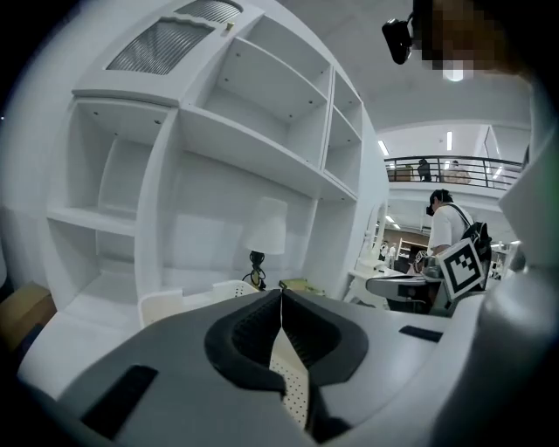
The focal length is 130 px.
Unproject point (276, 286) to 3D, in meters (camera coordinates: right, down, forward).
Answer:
(-0.015, 0.315, 0.644)

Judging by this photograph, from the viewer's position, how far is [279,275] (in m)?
0.671

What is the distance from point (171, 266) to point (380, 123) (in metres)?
5.649

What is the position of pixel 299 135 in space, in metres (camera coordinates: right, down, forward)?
(0.084, -0.380, 0.491)

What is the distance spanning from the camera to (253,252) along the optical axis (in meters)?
0.468

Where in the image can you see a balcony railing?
(472,162)

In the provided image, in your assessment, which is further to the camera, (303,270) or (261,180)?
(303,270)

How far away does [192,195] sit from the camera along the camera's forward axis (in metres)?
0.423

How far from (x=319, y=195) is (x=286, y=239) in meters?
0.283

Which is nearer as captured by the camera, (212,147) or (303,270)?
(212,147)

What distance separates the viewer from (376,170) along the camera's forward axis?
4.192 ft

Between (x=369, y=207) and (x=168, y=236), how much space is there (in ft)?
5.288

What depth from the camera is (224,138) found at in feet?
0.930

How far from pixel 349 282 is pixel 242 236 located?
4.158ft

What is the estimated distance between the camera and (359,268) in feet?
4.016

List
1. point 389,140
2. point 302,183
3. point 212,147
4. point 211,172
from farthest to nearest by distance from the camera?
point 389,140, point 302,183, point 211,172, point 212,147

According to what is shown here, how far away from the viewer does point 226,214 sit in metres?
0.504

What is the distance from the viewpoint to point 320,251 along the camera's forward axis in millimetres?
687
